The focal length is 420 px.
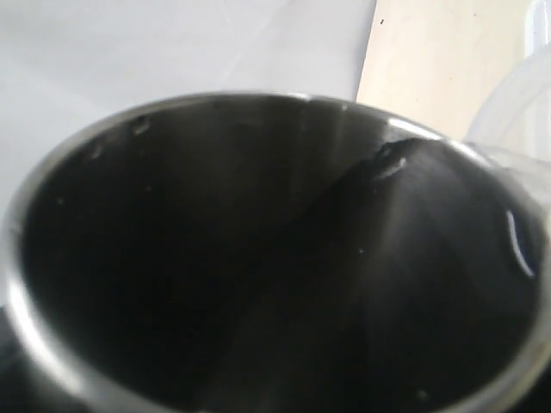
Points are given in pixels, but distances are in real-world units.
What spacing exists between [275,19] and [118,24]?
0.605ft

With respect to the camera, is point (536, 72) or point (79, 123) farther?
point (79, 123)

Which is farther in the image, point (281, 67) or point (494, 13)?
point (281, 67)

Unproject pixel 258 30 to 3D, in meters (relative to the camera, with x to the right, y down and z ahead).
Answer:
(-0.018, -0.183, 0.496)

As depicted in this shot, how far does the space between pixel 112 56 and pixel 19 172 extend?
139 mm

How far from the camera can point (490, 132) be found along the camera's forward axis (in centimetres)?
32.8

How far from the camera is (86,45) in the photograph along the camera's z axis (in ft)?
1.308

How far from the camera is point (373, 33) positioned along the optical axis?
55.5cm

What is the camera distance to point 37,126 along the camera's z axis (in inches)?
14.22

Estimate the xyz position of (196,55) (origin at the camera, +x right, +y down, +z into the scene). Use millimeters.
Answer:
(-82, -140, 451)

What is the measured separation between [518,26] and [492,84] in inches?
2.07

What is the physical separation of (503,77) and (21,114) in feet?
1.296

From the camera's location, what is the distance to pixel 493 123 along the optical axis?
32.8cm

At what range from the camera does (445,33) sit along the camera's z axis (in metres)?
0.427

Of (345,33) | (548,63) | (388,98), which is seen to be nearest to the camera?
(548,63)

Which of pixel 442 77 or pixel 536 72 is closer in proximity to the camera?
pixel 536 72

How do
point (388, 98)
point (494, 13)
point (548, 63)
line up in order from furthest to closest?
point (388, 98) → point (494, 13) → point (548, 63)

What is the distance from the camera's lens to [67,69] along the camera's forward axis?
0.385 metres

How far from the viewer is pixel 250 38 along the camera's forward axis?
1.603 ft

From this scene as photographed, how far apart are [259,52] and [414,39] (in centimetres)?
17.2

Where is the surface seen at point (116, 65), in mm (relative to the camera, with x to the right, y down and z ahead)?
(-150, -116, 408)

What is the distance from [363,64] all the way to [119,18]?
294 millimetres

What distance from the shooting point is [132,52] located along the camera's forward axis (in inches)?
16.43
